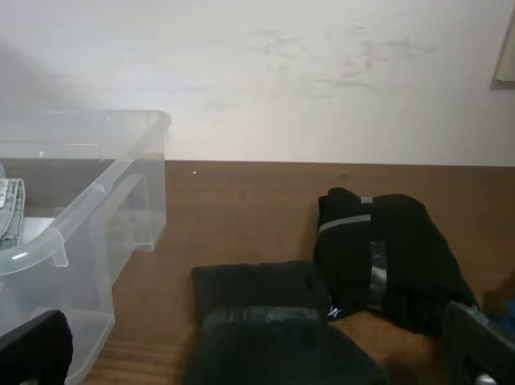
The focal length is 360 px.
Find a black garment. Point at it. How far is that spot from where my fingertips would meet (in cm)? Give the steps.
Where the fingertips would meet: pixel (239, 329), depth: about 9.5 cm
Black garment: pixel (397, 230), depth: about 34.5 cm
Forward = object depth - fingertip depth = 34.5 - 9.5 = 25.0 cm
Right of the fingertips: about 15.1 cm
Down from the fingertips: about -0.3 cm
Total distance = sqrt(forward^2 + right^2 + down^2) = sqrt(25.0^2 + 15.1^2 + (-0.3)^2) = 29.2 cm
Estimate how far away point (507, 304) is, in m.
0.258
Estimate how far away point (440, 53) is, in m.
0.518
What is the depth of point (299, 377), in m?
0.228
